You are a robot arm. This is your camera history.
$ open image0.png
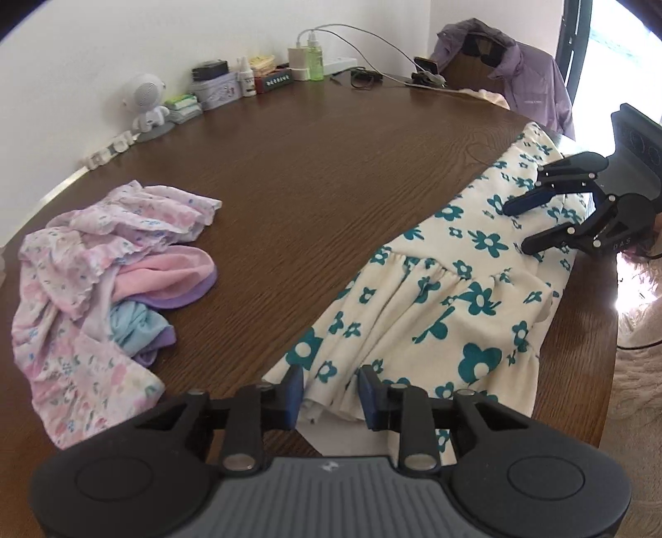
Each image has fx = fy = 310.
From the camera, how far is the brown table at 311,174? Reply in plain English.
Measured from the camera, the brown table at 311,174 is 32.0 centimeters away.

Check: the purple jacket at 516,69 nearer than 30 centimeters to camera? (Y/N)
N

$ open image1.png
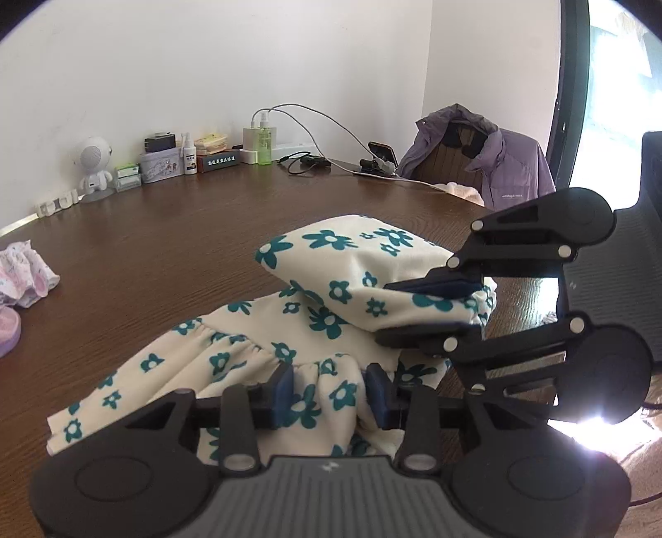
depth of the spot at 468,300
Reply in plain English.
The spot at 468,300 appears at a camera distance of 15.9 centimeters.

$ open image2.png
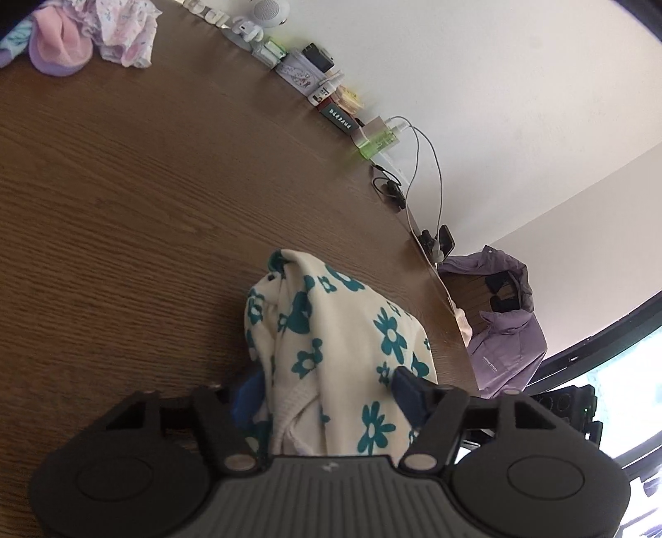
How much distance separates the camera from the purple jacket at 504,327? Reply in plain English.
The distance from the camera to the purple jacket at 504,327 comes out to 85.0 centimeters.

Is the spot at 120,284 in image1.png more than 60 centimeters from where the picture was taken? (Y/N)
N

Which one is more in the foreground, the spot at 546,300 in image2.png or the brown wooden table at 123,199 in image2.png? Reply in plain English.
Between the spot at 546,300 in image2.png and the brown wooden table at 123,199 in image2.png, the lens is nearest to the brown wooden table at 123,199 in image2.png.

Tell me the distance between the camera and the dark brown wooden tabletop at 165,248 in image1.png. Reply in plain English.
Relative to the camera, the dark brown wooden tabletop at 165,248 in image1.png sits at a depth of 29.9 centimeters.

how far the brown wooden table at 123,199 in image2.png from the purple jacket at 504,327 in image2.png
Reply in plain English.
Measured point to point, the brown wooden table at 123,199 in image2.png and the purple jacket at 504,327 in image2.png are 97.7 centimeters apart.

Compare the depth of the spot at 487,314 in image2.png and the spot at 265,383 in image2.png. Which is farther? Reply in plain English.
Ranking the spot at 487,314 in image2.png and the spot at 265,383 in image2.png by depth, the farther comes out as the spot at 487,314 in image2.png.

